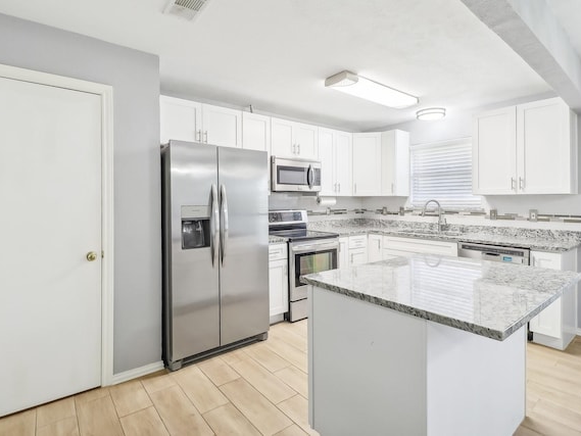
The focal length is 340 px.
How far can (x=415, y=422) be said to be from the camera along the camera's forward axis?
1.29m

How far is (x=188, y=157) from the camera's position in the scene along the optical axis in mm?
2658

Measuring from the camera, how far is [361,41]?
241 cm

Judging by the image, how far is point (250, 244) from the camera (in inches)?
120

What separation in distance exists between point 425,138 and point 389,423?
156 inches

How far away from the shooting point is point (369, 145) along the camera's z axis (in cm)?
474

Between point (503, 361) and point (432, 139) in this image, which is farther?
point (432, 139)

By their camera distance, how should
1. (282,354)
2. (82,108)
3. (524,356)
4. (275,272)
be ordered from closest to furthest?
(524,356)
(82,108)
(282,354)
(275,272)

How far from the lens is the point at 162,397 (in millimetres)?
2266

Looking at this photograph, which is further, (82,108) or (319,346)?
(82,108)

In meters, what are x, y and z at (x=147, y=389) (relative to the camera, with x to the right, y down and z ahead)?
(-1.01, 1.22, 2.36)

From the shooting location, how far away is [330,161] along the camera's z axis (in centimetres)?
448

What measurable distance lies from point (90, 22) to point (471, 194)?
414 cm

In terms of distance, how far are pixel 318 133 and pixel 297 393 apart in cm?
306

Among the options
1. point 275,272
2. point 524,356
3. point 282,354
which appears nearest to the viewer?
point 524,356

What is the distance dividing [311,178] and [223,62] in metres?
1.78

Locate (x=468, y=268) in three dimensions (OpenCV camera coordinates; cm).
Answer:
(100, 28, 191)

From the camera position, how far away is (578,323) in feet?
11.1

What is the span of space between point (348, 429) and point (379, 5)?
2285mm

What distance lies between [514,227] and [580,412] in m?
2.09

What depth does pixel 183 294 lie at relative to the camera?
2659 mm

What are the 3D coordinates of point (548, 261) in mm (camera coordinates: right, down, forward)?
(2263, 385, 2992)

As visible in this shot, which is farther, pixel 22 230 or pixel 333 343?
pixel 22 230
